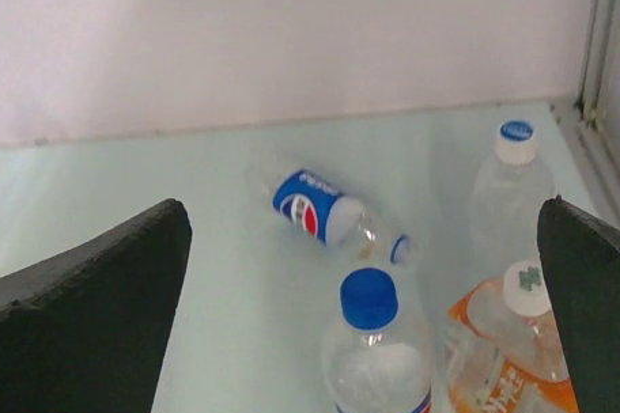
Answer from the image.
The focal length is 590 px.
Q: Could you work out how far sideways the hand has to go to line up with the blue cap @ (369, 299) in centimetres? Reply in plain English.
A: Best guess: 0.4 cm to the right.
Q: Sideways move to line up with the bottle @ (377, 343), please. (in centimetres) Reply in plain English.
A: Something like 0.8 cm to the right.
Q: Along the approach axis, how far is the white cap @ (517, 150) ahead of the jaws in centimetres? Reply in plain English.
A: It's 18.9 cm.
Q: What's the lateral misalignment of the white cap @ (517, 150) relative to the jaws in centimetres? Reply in plain English.
A: 11.4 cm to the right, more or less.
